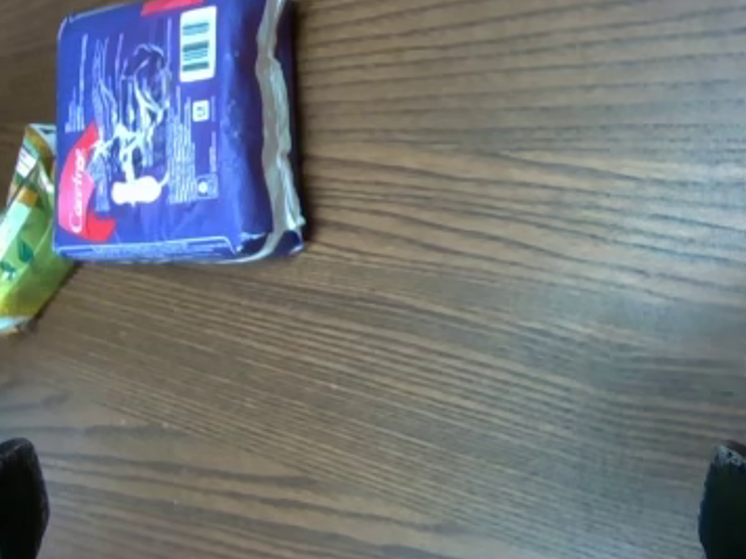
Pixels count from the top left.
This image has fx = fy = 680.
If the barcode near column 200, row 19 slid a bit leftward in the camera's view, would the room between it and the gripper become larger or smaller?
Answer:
Larger.
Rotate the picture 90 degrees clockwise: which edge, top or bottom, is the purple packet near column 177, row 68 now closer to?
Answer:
Top.
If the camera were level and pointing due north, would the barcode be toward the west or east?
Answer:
West.
